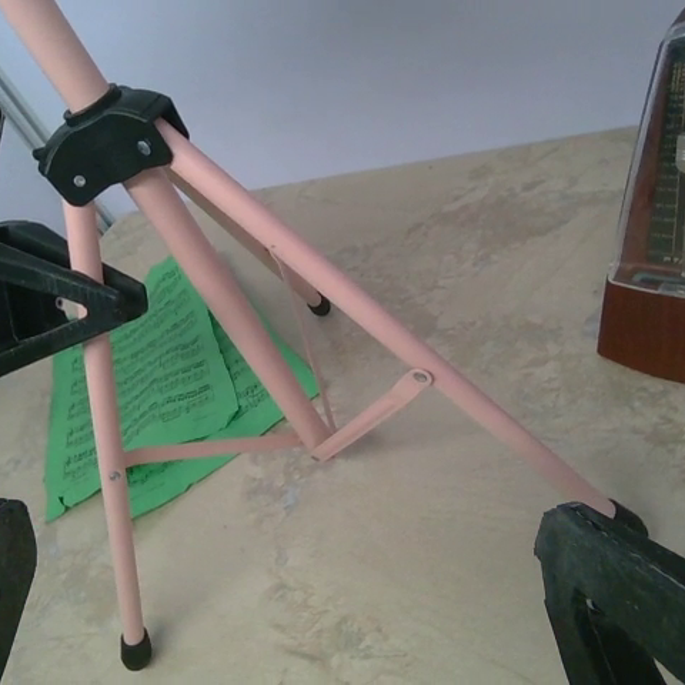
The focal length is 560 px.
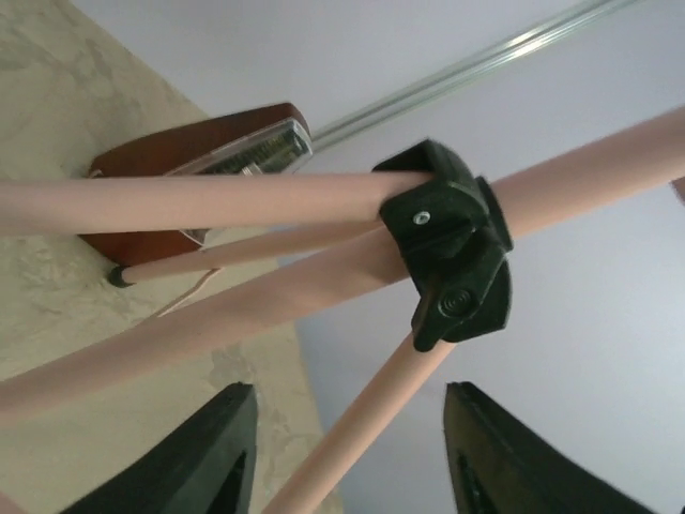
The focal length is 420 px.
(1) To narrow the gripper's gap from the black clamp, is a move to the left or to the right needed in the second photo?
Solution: right
